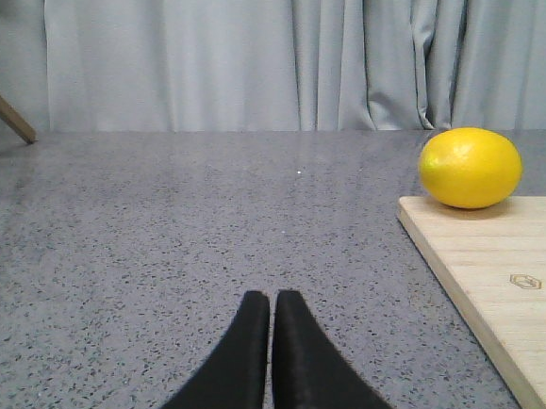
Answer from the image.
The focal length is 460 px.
Input: I'd like the distance from the camera to the speckled grey counter at (159, 230). (in meters) No need to be exact.
Output: 0.39 meters
Input: How much is the distance from the spot at (132, 118) to the speckled grey counter at (159, 230)? (in meters) No need to be exact.
Output: 0.37 meters
Input: Tell me if the spot at (52, 101) is beyond 0.5 meters from the camera.
Output: yes
Input: How far off is the spot at (491, 233) from the spot at (374, 344)? (in meters) No need to be exact.
Output: 0.14 meters
Input: How far away does the spot at (148, 318) sit from the point where this was shot? (in meters) No need to be exact.
Output: 0.28 meters
Input: Measured from the camera, is the spot at (132, 118) farther than the spot at (491, 233)?
Output: yes
Input: Need depth of the spot at (252, 139) from the camera. (in meters) No need to be exact.
Output: 0.66 meters
Input: Who's farther from the camera here, the spot at (374, 344) or the spot at (164, 22)?
Output: the spot at (164, 22)
